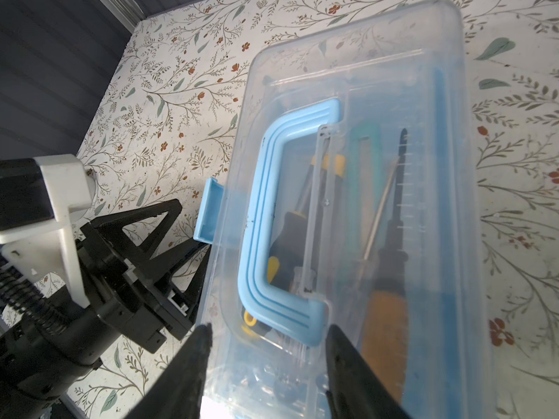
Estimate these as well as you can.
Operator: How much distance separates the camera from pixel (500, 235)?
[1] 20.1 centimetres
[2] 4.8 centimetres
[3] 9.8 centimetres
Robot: 1
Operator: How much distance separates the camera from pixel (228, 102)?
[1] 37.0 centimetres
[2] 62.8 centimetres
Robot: 1
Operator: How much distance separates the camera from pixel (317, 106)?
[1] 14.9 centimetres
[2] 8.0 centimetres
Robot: 1
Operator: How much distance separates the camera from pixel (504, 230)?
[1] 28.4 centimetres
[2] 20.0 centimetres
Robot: 2
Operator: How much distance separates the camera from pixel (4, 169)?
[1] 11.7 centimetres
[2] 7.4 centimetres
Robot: 1
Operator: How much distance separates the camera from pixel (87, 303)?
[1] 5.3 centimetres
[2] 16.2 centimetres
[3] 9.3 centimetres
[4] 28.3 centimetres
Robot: 2
